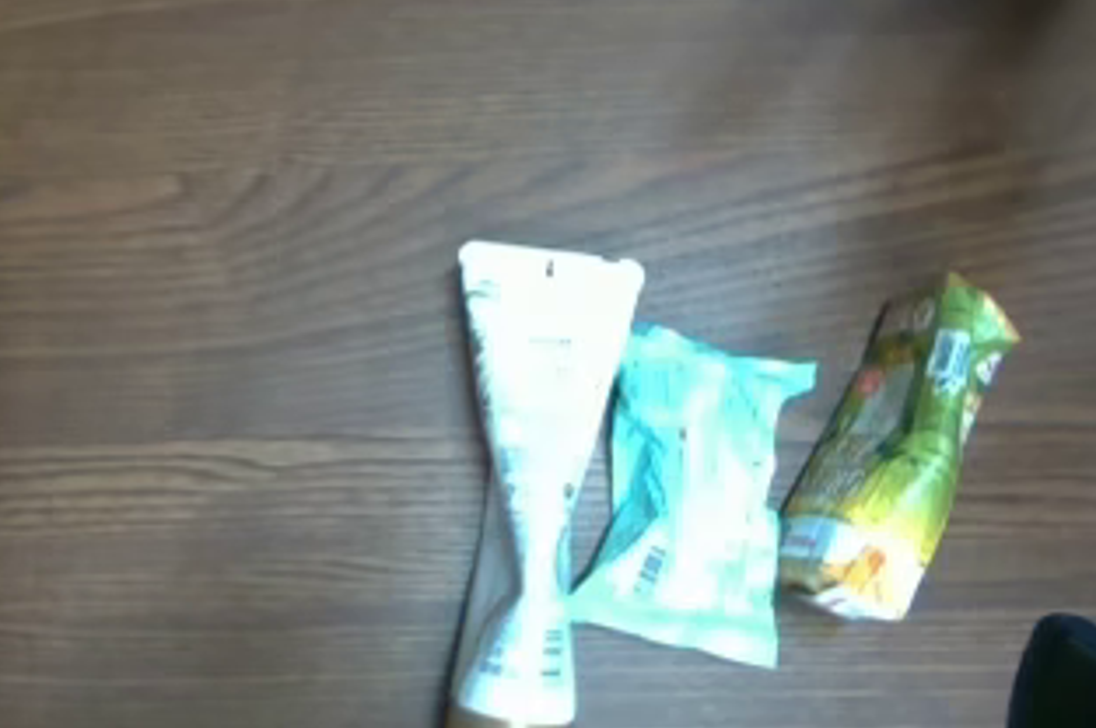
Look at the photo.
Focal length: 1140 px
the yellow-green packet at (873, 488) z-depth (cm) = 42
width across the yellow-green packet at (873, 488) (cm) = 6
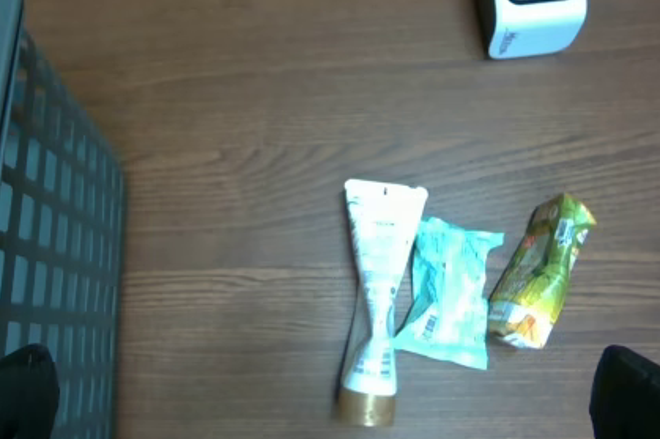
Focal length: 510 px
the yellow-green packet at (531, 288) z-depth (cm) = 42
